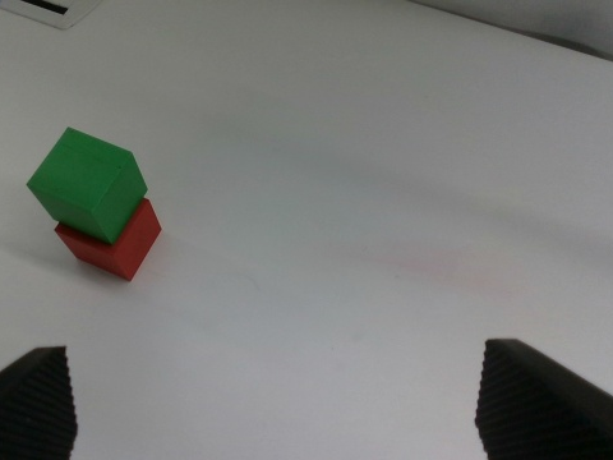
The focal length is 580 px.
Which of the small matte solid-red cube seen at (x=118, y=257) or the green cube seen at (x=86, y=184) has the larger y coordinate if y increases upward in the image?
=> the green cube
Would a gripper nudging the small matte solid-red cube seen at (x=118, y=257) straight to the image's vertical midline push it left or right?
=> right
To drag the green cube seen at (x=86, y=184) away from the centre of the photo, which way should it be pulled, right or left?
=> left
